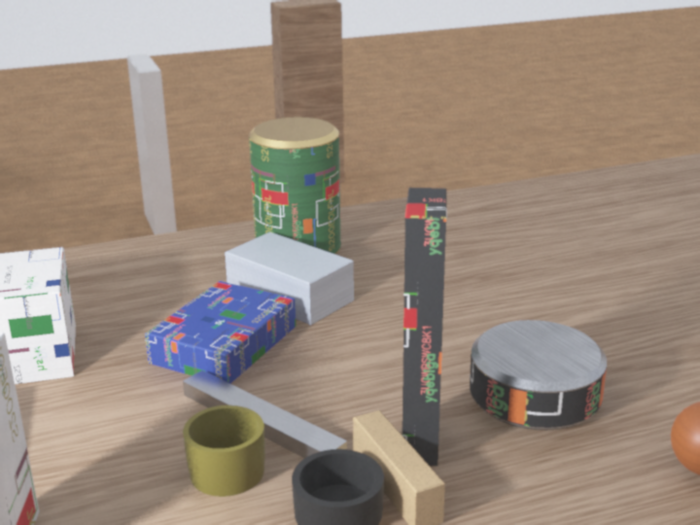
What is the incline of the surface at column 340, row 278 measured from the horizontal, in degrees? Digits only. 90
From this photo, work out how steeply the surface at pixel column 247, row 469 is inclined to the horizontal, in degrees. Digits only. 87
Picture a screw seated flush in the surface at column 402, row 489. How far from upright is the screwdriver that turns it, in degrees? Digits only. 90
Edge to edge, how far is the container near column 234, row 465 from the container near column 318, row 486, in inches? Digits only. 1
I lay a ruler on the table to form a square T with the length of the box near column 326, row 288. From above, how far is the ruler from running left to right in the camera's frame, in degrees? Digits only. 50
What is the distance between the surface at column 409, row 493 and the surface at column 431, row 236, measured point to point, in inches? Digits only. 5
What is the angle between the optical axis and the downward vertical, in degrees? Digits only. 65
